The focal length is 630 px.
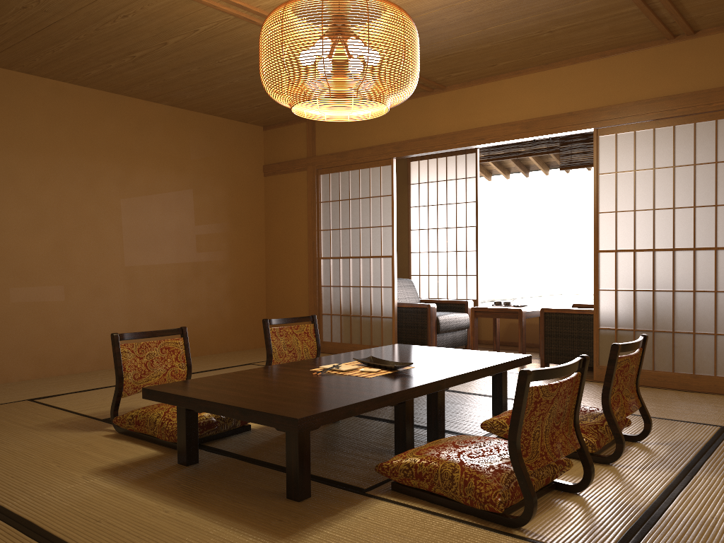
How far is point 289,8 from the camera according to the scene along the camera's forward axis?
2810 mm

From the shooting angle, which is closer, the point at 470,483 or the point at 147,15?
the point at 470,483

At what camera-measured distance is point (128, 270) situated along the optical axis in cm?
582

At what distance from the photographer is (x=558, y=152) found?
674 centimetres

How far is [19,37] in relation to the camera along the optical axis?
4.31 metres

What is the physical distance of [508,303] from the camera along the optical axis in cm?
621

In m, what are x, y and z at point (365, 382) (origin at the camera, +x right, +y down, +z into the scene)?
(0.02, 0.46, 2.93)

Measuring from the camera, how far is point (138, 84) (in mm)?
5431

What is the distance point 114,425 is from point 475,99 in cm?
386

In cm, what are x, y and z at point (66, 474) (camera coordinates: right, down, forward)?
(-129, 83, 274)

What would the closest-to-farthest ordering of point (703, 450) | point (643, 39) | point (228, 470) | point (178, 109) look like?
point (228, 470)
point (703, 450)
point (643, 39)
point (178, 109)

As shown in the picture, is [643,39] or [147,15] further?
[643,39]

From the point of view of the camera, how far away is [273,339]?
14.3 feet

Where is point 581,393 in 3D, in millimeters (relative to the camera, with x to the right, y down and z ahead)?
(849, 423, 2423)

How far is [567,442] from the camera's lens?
233 centimetres

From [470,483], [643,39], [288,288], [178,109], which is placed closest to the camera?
[470,483]

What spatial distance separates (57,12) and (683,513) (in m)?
4.28

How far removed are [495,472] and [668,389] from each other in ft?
9.07

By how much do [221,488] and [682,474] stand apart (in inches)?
76.2

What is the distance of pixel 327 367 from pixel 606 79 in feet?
10.3

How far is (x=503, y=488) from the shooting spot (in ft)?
7.22

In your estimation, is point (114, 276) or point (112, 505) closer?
point (112, 505)

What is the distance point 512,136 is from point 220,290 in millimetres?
3369
